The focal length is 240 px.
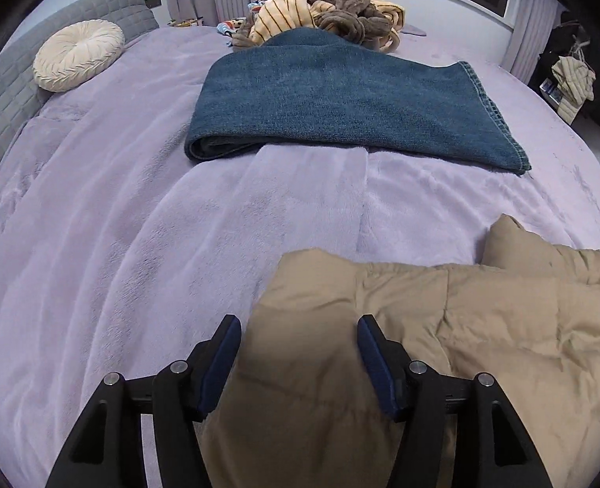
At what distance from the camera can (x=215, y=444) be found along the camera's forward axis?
0.272ft

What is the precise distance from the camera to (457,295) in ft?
0.396

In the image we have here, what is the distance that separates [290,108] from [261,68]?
110mm

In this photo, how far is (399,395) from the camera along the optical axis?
62mm

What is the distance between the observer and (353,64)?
0.867ft

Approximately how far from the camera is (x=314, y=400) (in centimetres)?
9.6

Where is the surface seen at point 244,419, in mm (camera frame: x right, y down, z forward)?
(-26, 82, 91)

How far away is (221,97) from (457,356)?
0.322 metres

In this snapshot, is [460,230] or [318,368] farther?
[460,230]

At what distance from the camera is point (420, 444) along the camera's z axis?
4.0 centimetres

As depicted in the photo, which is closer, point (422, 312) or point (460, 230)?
point (422, 312)

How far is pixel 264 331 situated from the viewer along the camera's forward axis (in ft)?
0.386

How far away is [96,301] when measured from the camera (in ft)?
0.451

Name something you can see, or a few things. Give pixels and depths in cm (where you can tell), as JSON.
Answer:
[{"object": "grey headboard", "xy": [5, 93]}, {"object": "tan jacket", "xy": [433, 323], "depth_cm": 11.4}, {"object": "bed", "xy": [138, 223], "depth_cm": 17.4}]

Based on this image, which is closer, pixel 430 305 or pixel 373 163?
pixel 430 305

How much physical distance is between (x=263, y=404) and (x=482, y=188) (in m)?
0.281

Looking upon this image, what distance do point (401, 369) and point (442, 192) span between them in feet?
0.623

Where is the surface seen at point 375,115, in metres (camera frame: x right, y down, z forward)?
(0.082, -0.141, 0.230)
